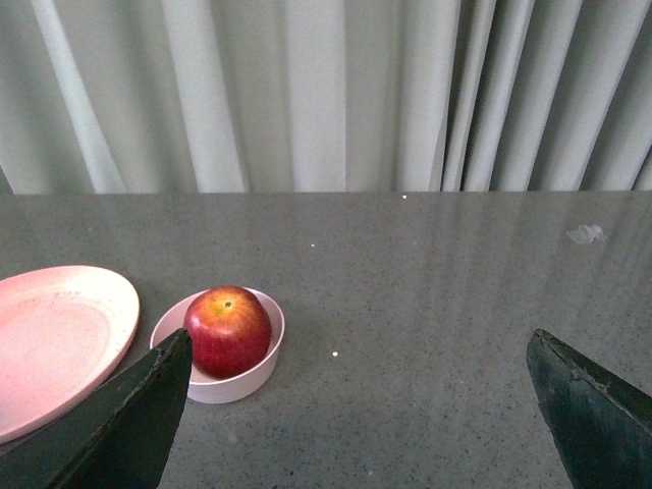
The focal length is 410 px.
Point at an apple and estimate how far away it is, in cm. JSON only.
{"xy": [227, 323], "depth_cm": 33.8}
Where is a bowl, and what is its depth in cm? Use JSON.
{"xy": [207, 389], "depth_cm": 33.9}
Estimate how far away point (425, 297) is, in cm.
47.1
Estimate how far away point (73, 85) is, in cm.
60.6
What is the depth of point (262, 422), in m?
0.34
